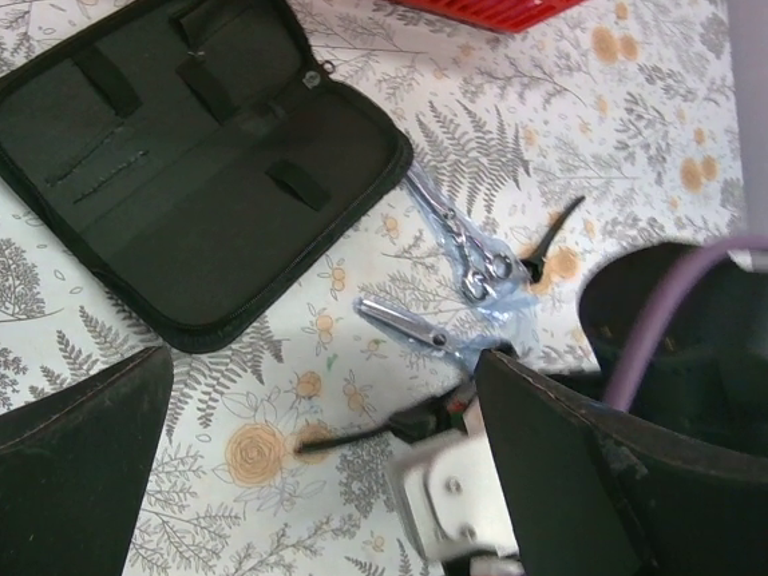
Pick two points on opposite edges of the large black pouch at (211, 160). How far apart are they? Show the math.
Actual size ≈ 18.5 cm
Edge pixels: (88, 30), (311, 265)
Apparent size = √((311 - 88)² + (265 - 30)²) = 324 px
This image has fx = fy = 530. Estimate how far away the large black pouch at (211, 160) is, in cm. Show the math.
Distance from the camera = focal length × actual size / apparent size = 530 × 18.5 / 324 = 30.3 cm
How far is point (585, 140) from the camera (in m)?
0.51
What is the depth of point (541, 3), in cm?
40.8
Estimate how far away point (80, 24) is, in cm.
31.0
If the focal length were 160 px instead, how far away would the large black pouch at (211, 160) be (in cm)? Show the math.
Distance from the camera = focal length × actual size / apparent size = 160 × 18.5 / 324 = 9.1 cm
